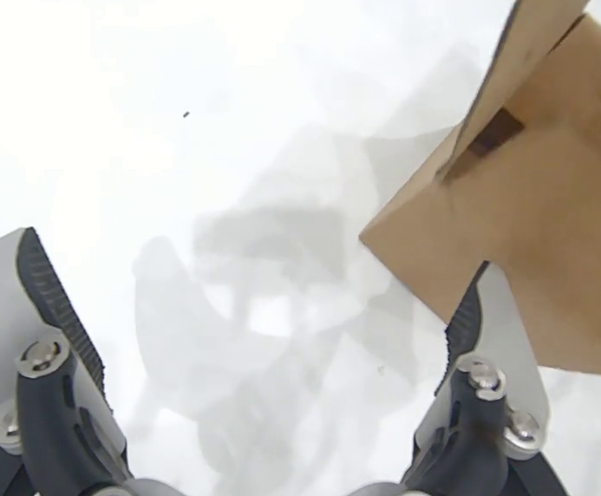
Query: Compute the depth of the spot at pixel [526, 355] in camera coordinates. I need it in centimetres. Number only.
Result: 9.8
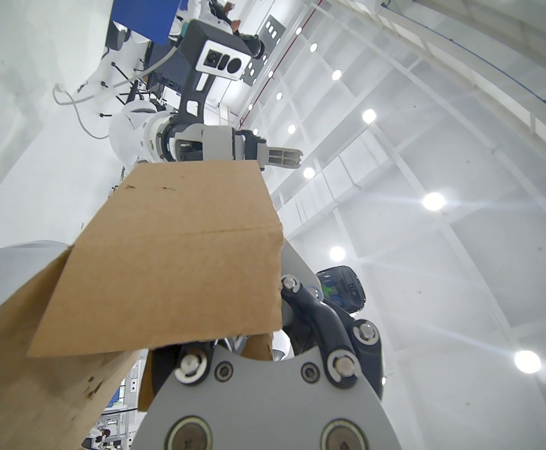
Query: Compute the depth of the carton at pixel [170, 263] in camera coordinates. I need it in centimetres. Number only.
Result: 6.1
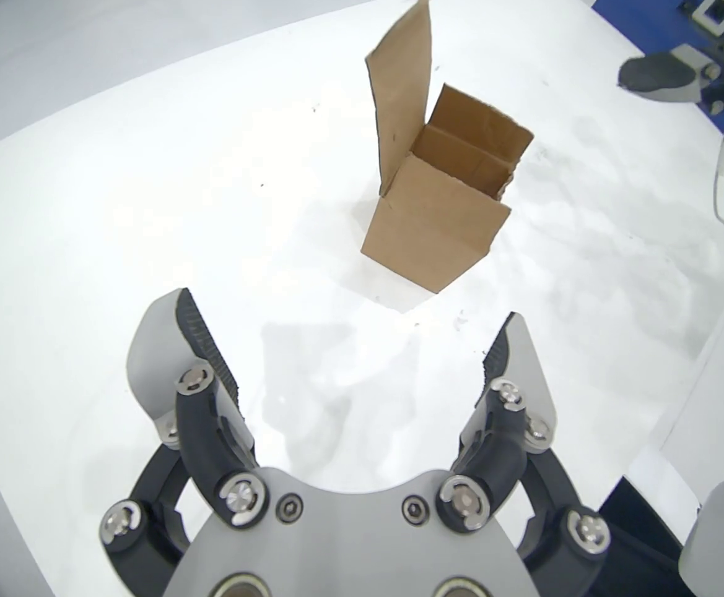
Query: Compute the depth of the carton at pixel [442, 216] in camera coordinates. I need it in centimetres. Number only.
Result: 18.9
